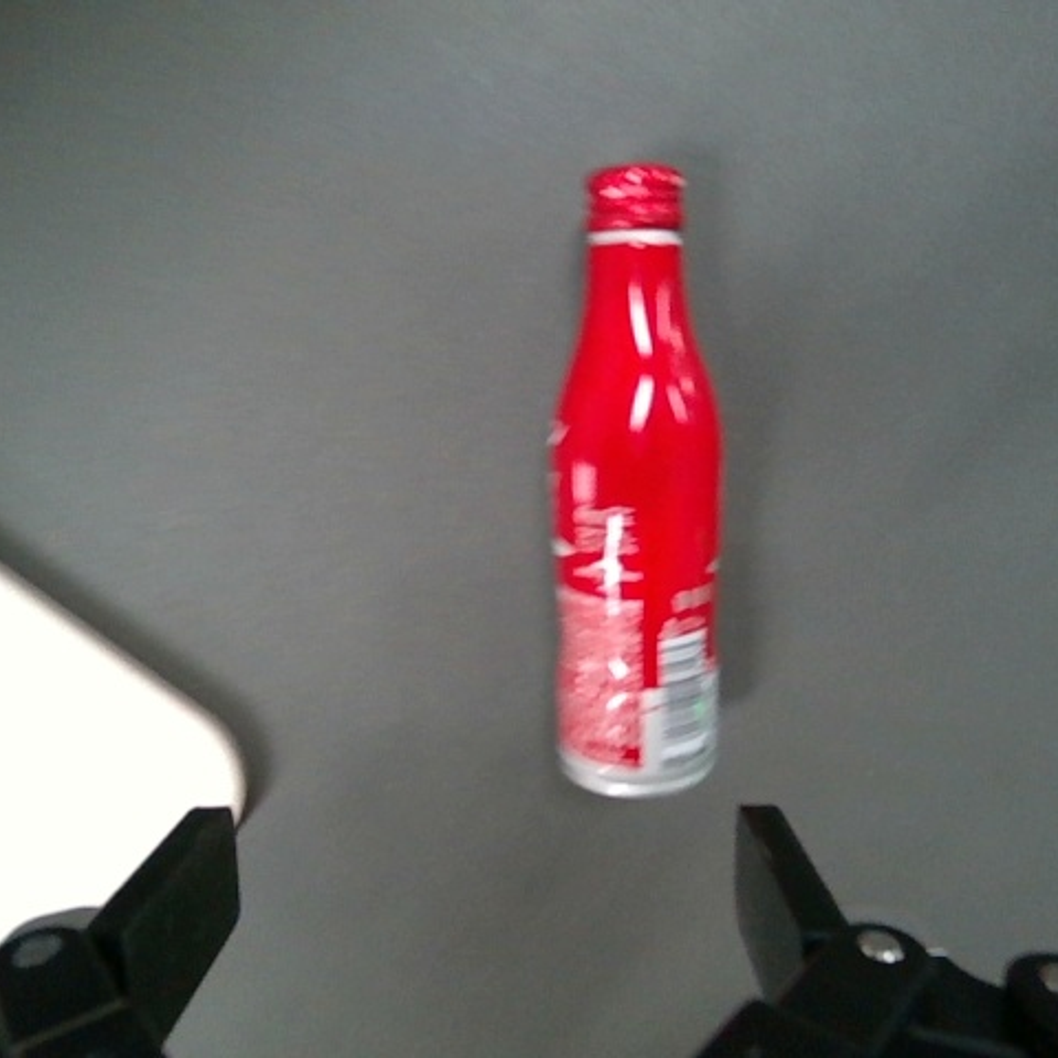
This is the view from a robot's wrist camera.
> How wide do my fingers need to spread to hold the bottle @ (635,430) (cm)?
4.9 centimeters
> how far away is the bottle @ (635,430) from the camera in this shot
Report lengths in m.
0.231 meters
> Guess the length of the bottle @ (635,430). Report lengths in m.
0.178 meters
